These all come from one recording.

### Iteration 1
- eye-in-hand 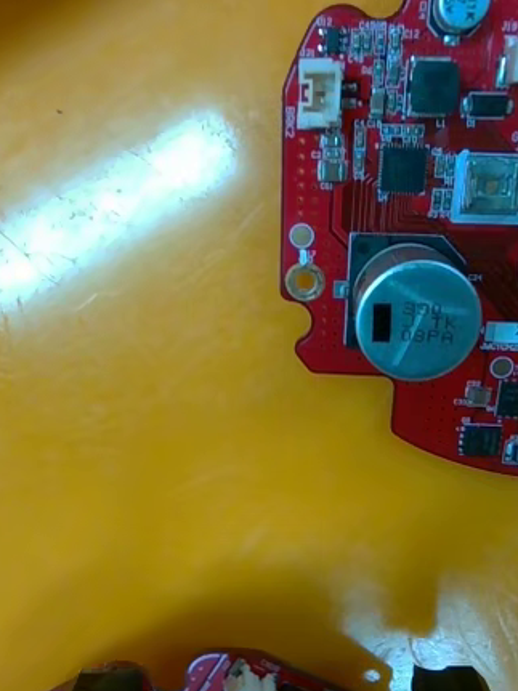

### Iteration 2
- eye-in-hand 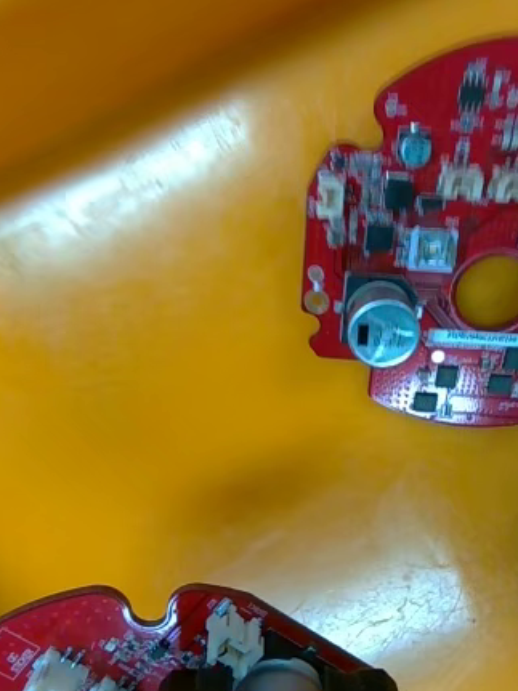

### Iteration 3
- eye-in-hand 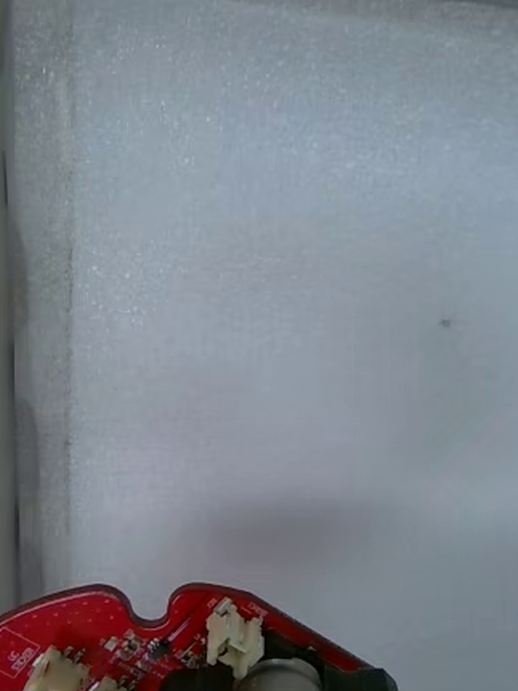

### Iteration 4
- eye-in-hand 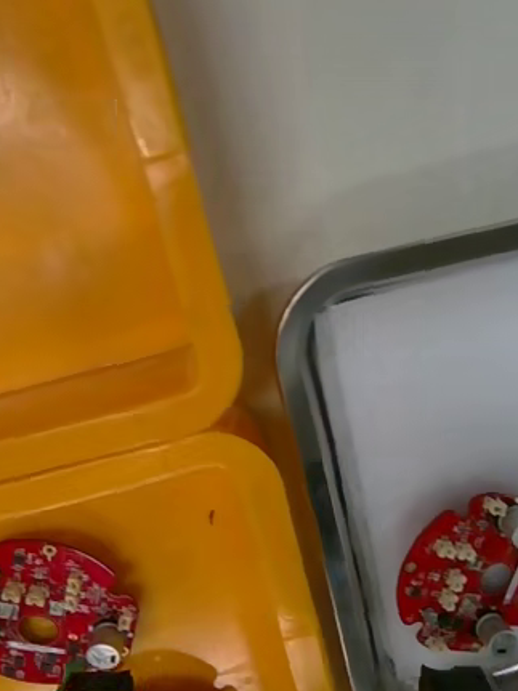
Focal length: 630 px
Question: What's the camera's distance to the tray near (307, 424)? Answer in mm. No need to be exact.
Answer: approximately 271 mm

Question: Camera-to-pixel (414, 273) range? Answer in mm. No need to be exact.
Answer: approximately 257 mm

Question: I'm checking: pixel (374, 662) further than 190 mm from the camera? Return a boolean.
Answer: true

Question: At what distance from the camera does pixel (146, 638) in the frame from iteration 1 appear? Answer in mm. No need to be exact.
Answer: approximately 118 mm

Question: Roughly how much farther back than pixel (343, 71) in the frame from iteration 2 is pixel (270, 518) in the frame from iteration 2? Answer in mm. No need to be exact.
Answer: approximately 37 mm

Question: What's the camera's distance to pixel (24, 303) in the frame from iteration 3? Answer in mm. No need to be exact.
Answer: approximately 159 mm

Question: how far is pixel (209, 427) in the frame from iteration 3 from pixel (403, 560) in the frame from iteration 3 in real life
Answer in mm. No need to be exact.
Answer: approximately 70 mm

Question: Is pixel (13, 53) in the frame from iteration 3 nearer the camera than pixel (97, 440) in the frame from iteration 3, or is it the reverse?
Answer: pixel (13, 53) in the frame from iteration 3

